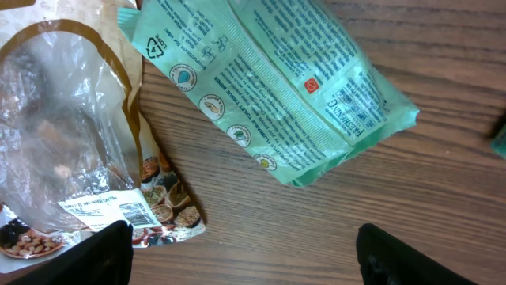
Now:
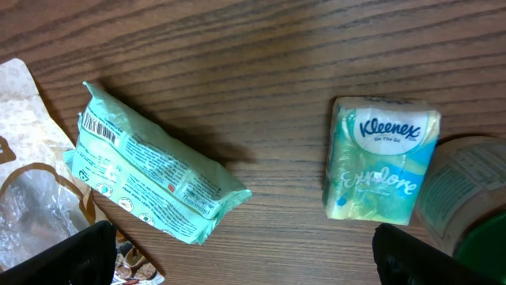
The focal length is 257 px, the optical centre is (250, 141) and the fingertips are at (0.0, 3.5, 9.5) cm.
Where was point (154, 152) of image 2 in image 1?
[312, 14]
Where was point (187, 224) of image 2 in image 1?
[310, 150]
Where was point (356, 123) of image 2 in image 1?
out of view
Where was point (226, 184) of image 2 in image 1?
[393, 95]
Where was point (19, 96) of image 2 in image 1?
out of view
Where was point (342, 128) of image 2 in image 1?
out of view
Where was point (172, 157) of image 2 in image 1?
[338, 29]
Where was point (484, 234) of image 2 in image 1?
out of view
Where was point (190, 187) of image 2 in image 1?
[347, 87]
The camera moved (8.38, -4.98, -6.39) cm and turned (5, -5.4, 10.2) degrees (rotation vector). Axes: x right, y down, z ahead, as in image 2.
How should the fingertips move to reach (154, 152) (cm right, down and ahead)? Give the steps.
In image 1: (312, 14)
Lens distortion: small
Without the rotation = (312, 14) rotated by (-5, 5.4, -10.2) degrees = (314, 27)
Shift in x = 314 - 154 = 160 px
Pixels from centre = 314 - 250 = 64 px
Depth = (focal length * move right - pixels from centre * move ahead) / shift = (257 * 8.38 - 64 * (-6.39)) / 160 = (2153.66 - (-408.96)) / 160 = 2562.62 / 160 = 16.0 cm
Right of the camera = (x - centre x) * depth / focal length = (154 - 250) * 16.0 / 257 = -6.0 cm
Down from the camera = (y - centre y) * depth / focal length = (152 - 141) * 16.0 / 257 = 0.7 cm
Offset = (right, down, depth) - fingertips = (-6.0, 0.7, 16.0) - (0.0, 3.5, 9.5) = (-6.0, -2.8, 6.5) cm
Between the fingers? no
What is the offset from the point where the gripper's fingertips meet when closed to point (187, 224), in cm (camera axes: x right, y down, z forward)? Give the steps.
In image 1: (310, 150)
Lens distortion: small
Without the rotation = (310, 150) rotated by (-5, 5.4, -10.2) degrees = (339, 160)
Shift in x = 339 - 187 = 152 px
Pixels from centre = 339 - 250 = 89 px
Depth = (focal length * move right - pixels from centre * move ahead) / shift = (257 * 8.38 - 89 * (-6.39)) / 152 = (2153.66 - (-568.71)) / 152 = 2722.37 / 152 = 17.9 cm
Right of the camera = (x - centre x) * depth / focal length = (187 - 250) * 17.9 / 257 = -4.4 cm
Down from the camera = (y - centre y) * depth / focal length = (224 - 141) * 17.9 / 257 = 5.8 cm
Offset = (right, down, depth) - fingertips = (-4.4, 5.8, 17.9) - (0.0, 3.5, 9.5) = (-4.4, 2.3, 8.4) cm
Between the fingers? no
